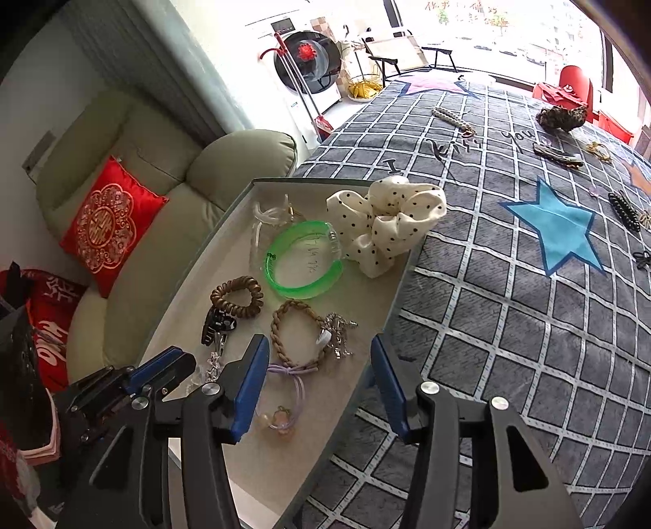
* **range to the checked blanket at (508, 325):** 14.2 cm
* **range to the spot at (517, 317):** 14.1 cm
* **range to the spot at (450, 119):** 27.4 cm
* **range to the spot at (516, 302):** 14.5 cm
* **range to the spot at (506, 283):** 15.5 cm
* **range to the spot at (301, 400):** 16.4 cm
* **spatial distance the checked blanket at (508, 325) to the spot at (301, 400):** 16.2 cm
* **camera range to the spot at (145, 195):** 66.2 cm
